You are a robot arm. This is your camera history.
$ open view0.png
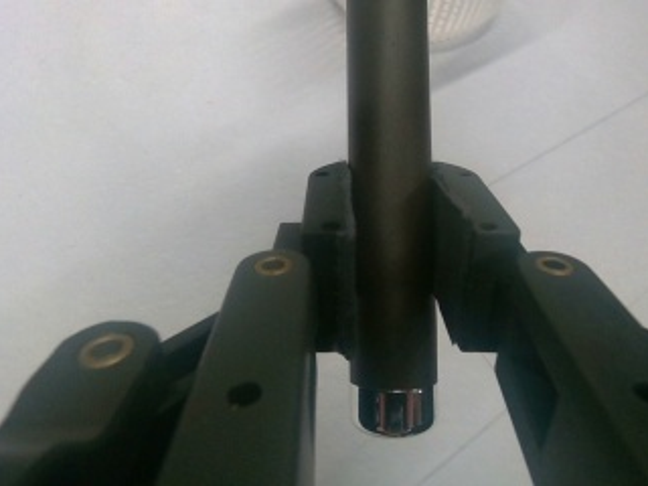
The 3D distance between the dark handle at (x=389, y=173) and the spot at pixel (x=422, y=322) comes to 3.5 centimetres.
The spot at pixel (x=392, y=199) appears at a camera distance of 10.0 centimetres.
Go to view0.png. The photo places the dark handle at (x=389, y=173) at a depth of 9.9 centimetres.
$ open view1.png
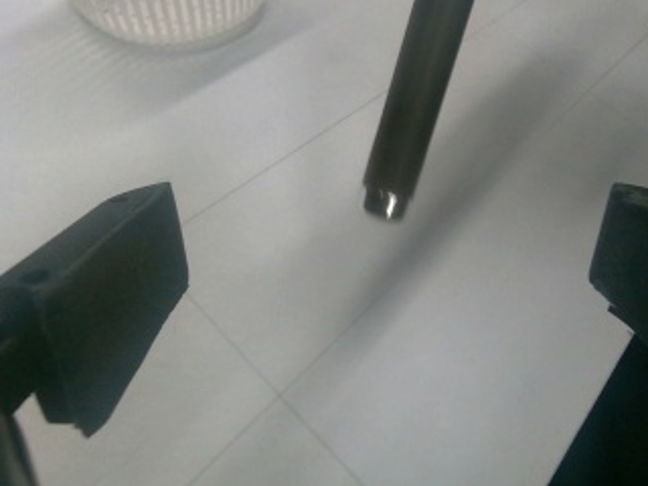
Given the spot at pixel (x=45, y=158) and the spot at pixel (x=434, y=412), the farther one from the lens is the spot at pixel (x=45, y=158).
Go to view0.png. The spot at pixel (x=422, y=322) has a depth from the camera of 10.0 centimetres.
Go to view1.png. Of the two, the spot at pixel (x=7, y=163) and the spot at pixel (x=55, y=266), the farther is the spot at pixel (x=7, y=163).
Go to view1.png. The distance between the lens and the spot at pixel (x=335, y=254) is 22.4 centimetres.
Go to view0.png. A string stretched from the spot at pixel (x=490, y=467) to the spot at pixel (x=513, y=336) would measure 13.1 centimetres.
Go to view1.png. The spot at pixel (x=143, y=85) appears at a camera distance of 26.0 centimetres.
